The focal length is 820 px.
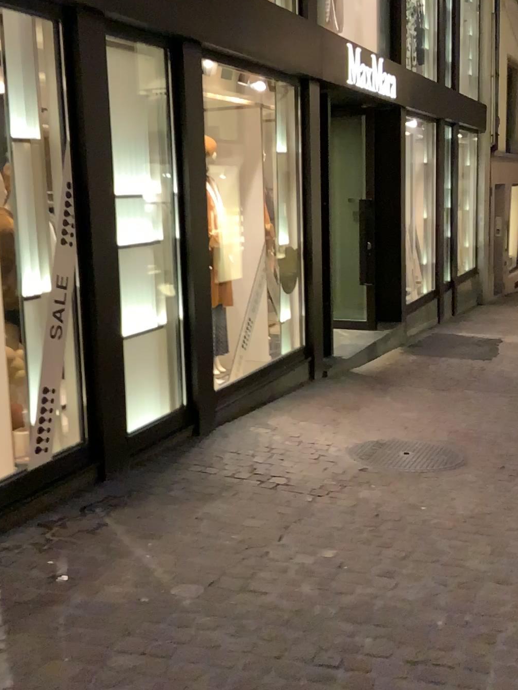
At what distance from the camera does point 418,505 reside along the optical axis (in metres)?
4.07

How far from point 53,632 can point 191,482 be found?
5.35 feet

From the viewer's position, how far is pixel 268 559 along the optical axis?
3429 mm

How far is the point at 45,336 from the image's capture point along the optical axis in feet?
13.7

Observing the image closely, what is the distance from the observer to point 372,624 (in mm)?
2888

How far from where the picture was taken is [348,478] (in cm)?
450

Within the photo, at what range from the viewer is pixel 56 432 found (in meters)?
4.18

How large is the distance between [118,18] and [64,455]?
7.45 feet

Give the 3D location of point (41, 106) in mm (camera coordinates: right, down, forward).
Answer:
(-1139, -1251, 4230)

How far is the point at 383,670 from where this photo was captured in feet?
8.56

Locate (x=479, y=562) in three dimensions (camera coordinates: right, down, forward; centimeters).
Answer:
(90, 89, 338)

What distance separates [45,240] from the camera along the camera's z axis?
4195 millimetres

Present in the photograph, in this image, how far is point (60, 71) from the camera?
4.13m

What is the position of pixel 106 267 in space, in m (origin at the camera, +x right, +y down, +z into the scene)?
(-0.82, -0.42, 4.39)
